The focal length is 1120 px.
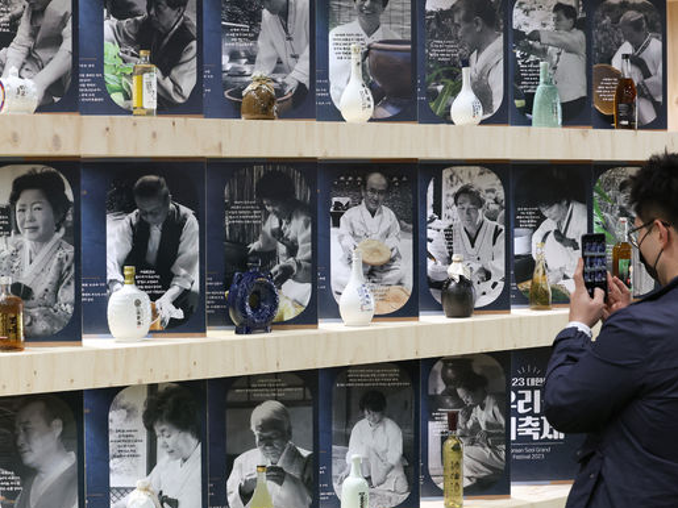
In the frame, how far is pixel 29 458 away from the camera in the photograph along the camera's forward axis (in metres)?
2.66

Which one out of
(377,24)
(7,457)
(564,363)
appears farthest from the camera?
(377,24)

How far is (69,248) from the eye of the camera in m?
2.71

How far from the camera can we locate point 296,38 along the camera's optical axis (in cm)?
303

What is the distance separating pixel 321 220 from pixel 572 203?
87 centimetres

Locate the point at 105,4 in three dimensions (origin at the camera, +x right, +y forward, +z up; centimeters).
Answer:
(-58, 279, 62)

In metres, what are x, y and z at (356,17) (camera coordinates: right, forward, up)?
(0.05, 3.17, 0.67)

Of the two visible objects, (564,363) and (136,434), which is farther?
(136,434)

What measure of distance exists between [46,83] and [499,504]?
68.8 inches

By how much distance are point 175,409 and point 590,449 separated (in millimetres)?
1090

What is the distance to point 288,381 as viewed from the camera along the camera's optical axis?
303cm

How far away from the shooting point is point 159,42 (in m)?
2.84

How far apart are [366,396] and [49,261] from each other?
100 centimetres

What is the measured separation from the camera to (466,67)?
326cm

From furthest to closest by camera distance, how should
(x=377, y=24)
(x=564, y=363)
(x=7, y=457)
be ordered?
(x=377, y=24), (x=7, y=457), (x=564, y=363)

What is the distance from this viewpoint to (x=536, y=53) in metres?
3.48

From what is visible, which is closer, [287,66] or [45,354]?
[45,354]

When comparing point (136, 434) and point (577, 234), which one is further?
point (577, 234)

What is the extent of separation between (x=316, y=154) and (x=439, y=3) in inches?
27.1

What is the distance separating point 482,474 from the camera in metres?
3.35

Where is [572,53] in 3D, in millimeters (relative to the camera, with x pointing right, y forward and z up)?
(728, 3512, 627)

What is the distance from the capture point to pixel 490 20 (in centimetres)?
333

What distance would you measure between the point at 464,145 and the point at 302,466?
39.6 inches
